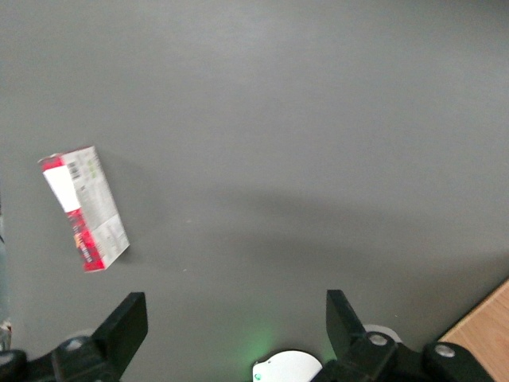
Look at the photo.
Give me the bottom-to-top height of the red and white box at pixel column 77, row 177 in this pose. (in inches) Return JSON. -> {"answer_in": 4.2}
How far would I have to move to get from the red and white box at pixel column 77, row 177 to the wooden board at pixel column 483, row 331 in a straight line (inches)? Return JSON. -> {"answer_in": 31.9}
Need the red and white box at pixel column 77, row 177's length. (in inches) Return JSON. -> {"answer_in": 8.3}
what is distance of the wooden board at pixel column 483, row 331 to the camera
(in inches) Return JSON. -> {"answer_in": 23.6}
